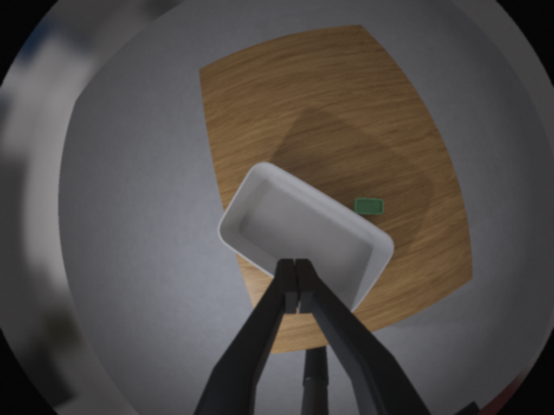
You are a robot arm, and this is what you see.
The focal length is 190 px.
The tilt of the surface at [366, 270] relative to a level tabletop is 90°.
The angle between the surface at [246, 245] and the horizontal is 90°.
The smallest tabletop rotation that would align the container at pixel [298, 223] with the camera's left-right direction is 32°.
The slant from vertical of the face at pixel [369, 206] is 90°.
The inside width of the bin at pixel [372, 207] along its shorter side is 3 centimeters.
